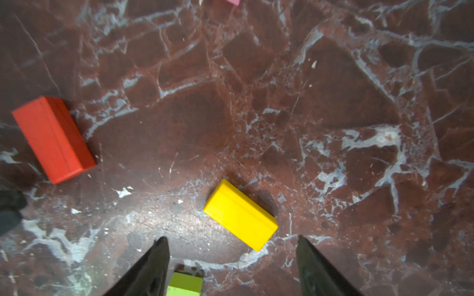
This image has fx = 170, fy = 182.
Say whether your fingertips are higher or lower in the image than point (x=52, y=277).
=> Higher.
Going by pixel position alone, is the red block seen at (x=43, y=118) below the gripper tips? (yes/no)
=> No.
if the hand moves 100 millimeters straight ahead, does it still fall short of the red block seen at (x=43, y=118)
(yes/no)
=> no
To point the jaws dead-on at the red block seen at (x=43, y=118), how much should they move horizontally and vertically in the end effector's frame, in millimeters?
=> 148 millimeters to the left, 50 millimeters up.
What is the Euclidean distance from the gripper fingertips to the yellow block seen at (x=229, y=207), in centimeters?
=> 5 centimeters.
